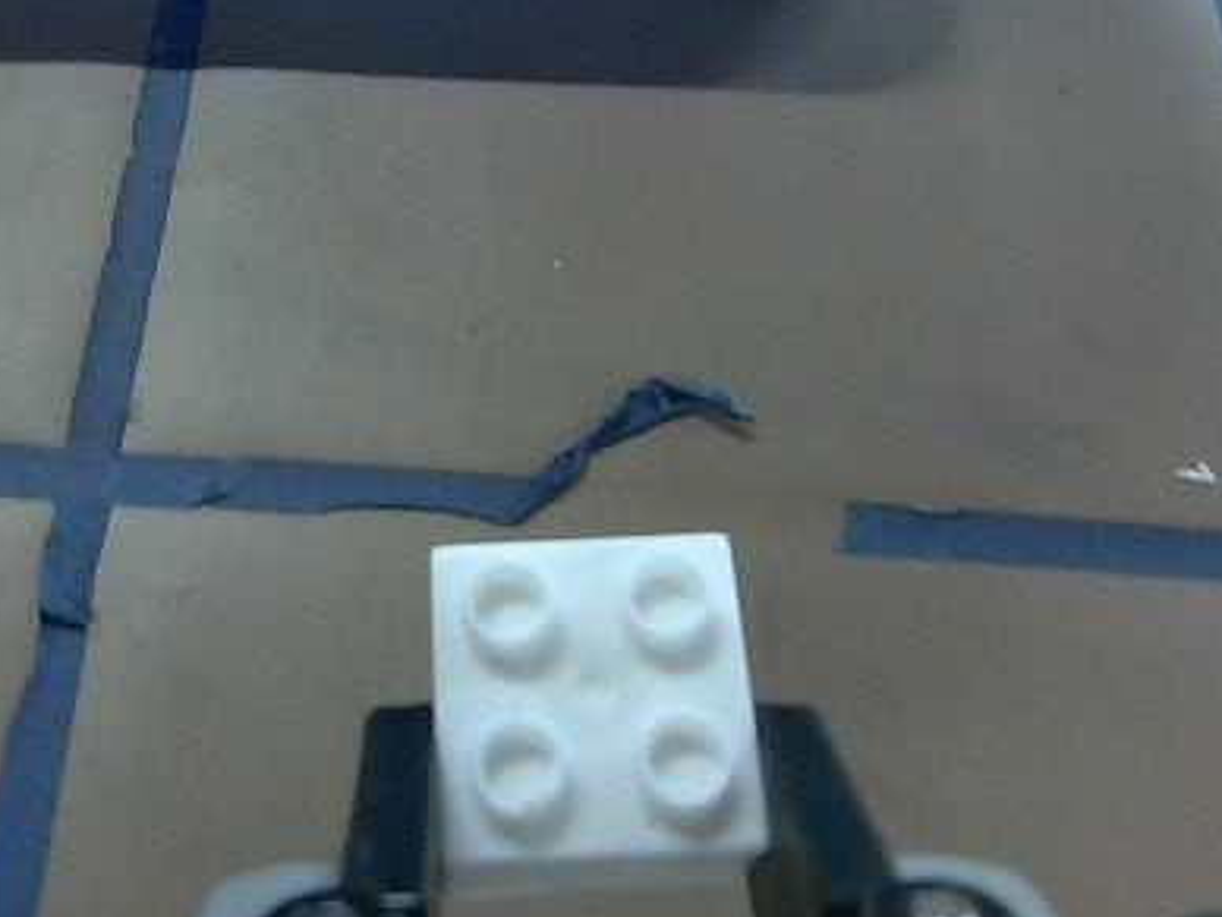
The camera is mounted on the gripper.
[request] Can you estimate how wide the white block located at <593, 682> actually is (cm)? Digits only.
[reply] 3.1
[request] Can you tell how far the white block located at <593, 682> is from the camera (cm)? Digits only.
[reply] 14.3
